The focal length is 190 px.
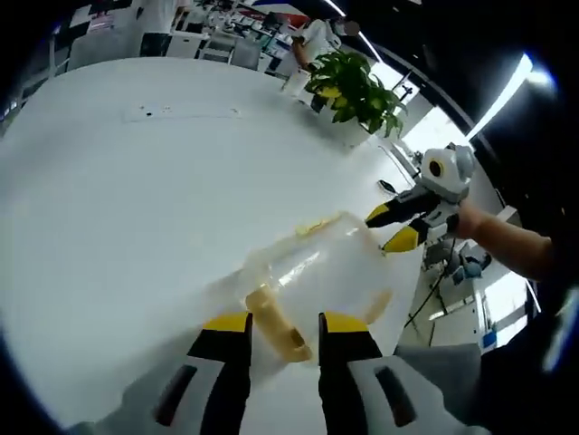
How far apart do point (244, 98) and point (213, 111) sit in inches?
7.22

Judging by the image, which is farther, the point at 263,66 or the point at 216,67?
the point at 263,66

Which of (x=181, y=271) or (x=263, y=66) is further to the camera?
(x=263, y=66)

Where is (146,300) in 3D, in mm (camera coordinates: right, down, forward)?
(-126, 68, 127)

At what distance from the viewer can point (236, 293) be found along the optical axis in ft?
0.595

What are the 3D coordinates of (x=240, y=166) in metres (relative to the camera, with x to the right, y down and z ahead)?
(-0.075, -0.092, 0.289)

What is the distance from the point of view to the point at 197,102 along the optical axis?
0.336 metres

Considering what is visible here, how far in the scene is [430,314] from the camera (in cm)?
194.2

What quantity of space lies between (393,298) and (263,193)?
0.318 metres

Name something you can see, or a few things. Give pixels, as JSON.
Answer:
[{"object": "clear container", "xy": [316, 273]}]

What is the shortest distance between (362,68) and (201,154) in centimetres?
60.7

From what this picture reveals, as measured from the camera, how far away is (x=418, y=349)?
0.224 meters

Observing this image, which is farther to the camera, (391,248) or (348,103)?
(348,103)

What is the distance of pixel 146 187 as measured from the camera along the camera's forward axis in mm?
182

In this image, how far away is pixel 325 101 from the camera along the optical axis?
1.854 ft

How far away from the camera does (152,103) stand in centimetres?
25.9

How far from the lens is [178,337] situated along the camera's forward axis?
0.413 ft

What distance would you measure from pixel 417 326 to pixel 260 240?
2.438 metres
